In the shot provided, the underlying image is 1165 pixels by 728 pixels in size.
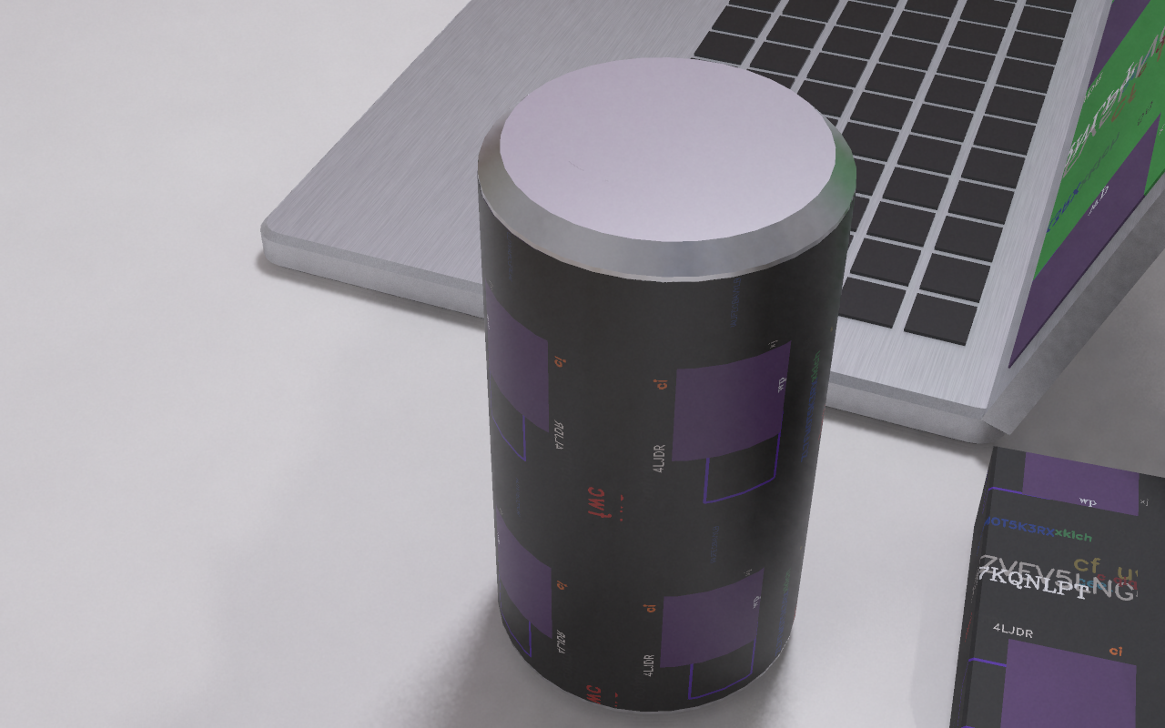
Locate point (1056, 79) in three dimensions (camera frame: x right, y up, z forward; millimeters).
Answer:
(152, 91, 499)

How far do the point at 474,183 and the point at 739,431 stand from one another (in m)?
0.20

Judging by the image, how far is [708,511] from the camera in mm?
284

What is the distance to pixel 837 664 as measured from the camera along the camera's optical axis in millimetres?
337

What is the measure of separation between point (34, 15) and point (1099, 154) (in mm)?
367

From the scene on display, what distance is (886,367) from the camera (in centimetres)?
39.3

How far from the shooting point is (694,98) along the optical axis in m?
0.28

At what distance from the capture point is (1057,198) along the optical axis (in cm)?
43.2

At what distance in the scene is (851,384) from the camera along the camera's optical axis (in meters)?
0.39

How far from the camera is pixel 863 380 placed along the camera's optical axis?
1.277 feet

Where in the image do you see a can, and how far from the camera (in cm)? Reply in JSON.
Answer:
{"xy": [657, 370], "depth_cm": 26.0}

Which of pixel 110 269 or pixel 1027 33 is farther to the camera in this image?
pixel 1027 33

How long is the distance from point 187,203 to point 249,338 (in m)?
0.07

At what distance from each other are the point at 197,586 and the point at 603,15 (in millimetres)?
263

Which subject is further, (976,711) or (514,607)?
(514,607)

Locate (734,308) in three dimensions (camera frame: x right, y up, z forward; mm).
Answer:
(25, 9, 253)

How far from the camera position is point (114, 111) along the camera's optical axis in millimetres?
505

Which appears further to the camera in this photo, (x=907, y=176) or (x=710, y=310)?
(x=907, y=176)
